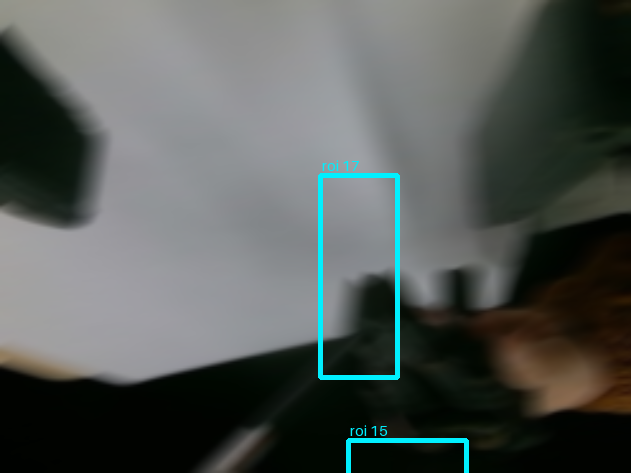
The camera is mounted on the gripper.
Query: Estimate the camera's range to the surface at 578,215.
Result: 1503mm
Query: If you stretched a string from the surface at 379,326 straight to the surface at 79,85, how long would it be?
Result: 172mm
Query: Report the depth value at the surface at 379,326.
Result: 164mm
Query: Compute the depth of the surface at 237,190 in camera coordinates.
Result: 272mm
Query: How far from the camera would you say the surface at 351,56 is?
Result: 201mm
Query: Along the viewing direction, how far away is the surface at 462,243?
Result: 360mm
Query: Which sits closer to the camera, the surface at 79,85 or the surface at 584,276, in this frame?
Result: the surface at 79,85
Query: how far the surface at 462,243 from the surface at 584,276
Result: 98mm
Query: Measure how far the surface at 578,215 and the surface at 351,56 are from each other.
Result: 1595mm
